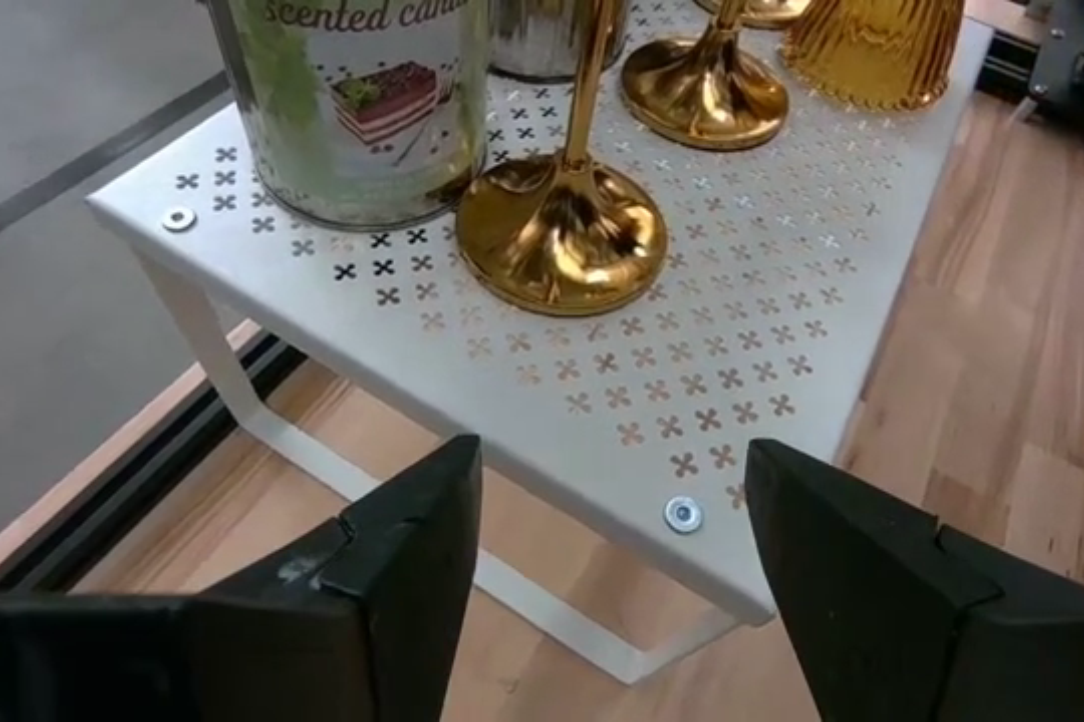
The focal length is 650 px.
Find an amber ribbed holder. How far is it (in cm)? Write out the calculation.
Location: (866, 49)
Opposite edges: (781, 55), (952, 55)
Size in the image = 952 - 781 = 171 px
Real size ≈ 6.7 cm
Depth = focal length * real size / size in the image = 650 * 6.7 / 171 = 25.5 cm
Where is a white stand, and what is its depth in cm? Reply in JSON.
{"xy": [599, 644], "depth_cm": 29.1}
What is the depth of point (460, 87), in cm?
18.0
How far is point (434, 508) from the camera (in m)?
0.078
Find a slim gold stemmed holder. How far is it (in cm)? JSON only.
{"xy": [705, 93], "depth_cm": 24.2}
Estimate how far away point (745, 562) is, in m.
0.158
